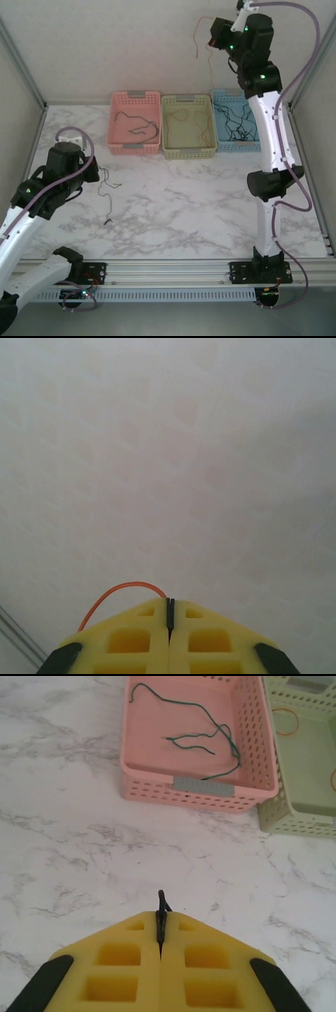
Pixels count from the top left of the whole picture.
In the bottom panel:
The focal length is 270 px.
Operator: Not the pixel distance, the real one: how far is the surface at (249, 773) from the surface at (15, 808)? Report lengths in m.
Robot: about 0.344 metres
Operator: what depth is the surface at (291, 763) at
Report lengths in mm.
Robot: about 499 millimetres
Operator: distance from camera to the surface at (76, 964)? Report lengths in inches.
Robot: about 2.4 inches
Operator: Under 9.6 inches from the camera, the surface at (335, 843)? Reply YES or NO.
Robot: NO
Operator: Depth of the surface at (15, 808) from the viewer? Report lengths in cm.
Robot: about 35.3 centimetres
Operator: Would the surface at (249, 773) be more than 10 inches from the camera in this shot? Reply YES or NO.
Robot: YES
